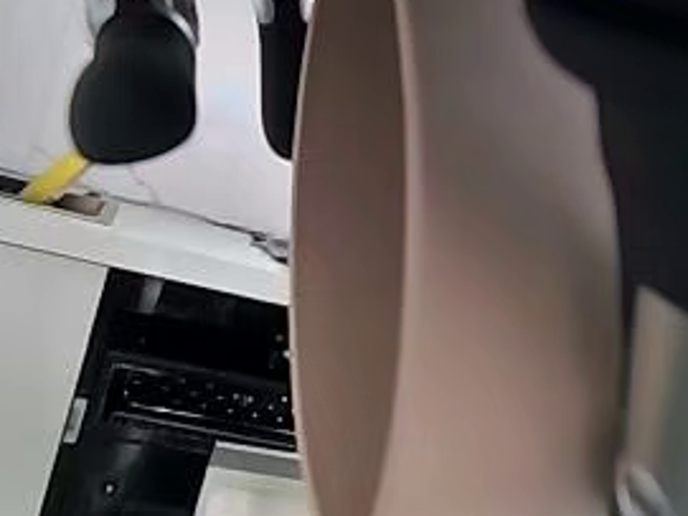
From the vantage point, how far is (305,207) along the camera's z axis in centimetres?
15.8

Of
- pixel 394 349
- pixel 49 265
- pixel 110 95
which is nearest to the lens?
pixel 110 95

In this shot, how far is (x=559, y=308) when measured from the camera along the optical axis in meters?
0.084

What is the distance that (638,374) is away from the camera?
7.7 cm

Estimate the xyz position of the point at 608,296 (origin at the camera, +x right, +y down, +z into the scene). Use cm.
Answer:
(2.8, 0.4, 8.4)

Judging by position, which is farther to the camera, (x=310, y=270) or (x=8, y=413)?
(x=8, y=413)

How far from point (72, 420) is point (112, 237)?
229 millimetres

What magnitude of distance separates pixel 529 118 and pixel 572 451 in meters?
0.038

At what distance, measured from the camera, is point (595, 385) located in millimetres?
86

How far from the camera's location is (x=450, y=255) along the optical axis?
0.082m

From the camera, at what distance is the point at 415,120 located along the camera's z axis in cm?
8.2

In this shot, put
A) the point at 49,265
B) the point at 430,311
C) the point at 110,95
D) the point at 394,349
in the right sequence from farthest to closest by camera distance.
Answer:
the point at 49,265 > the point at 394,349 > the point at 110,95 > the point at 430,311

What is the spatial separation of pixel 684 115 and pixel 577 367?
0.123 feet

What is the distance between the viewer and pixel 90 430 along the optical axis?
1.020m

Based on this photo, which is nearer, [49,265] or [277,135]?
[277,135]

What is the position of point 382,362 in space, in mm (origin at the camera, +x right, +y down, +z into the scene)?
(7, 19, 148)

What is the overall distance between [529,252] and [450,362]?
0.047 ft

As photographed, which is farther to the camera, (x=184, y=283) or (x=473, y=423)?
(x=184, y=283)

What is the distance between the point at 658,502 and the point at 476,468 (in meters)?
0.019

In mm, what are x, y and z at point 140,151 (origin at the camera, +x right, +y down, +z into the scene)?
(-32, -17, 123)

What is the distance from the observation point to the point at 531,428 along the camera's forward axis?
0.087 m

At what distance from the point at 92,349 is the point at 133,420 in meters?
0.105

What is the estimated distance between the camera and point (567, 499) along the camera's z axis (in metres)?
0.093
